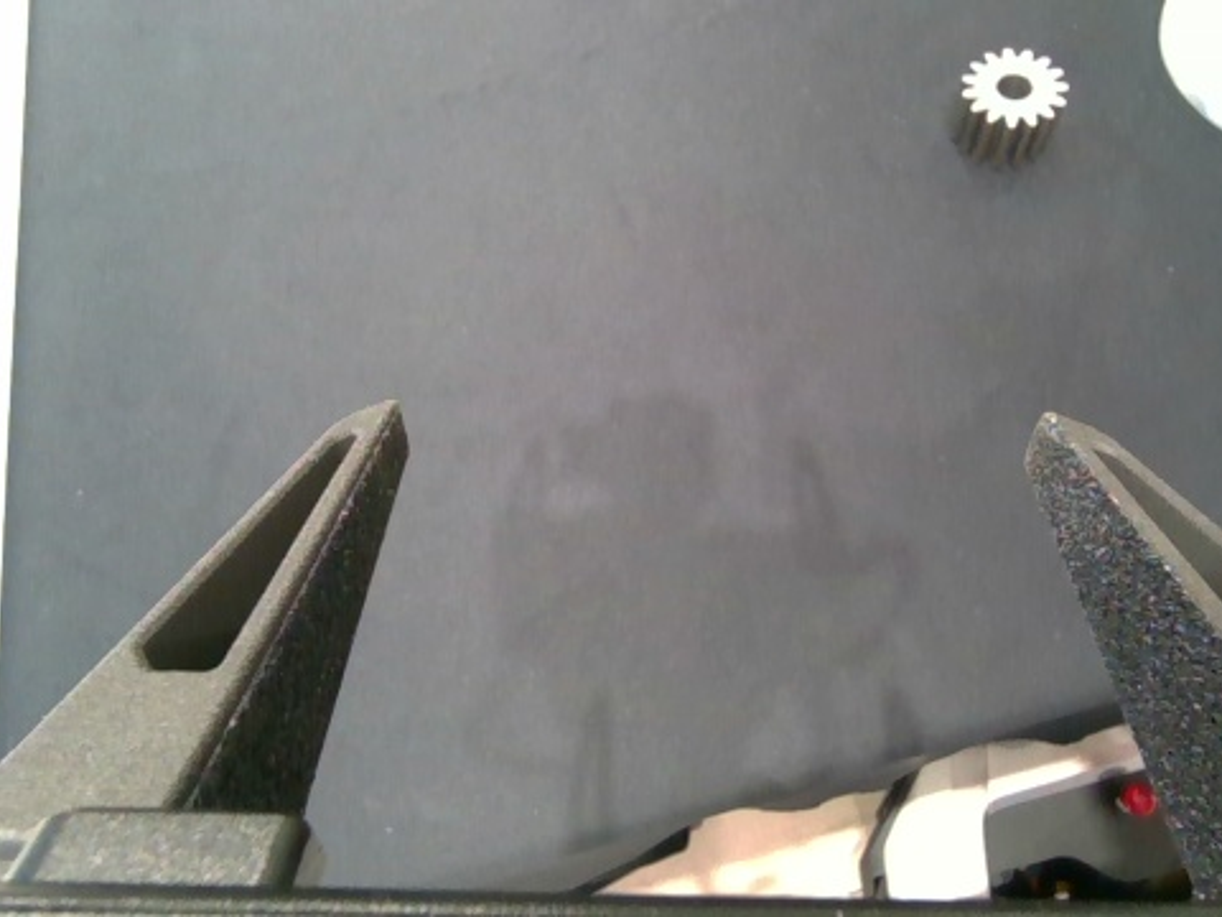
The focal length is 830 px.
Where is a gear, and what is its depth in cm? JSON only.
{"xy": [1014, 98], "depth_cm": 35.1}
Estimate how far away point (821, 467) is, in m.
0.32
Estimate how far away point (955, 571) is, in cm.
30.0
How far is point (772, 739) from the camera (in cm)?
28.6
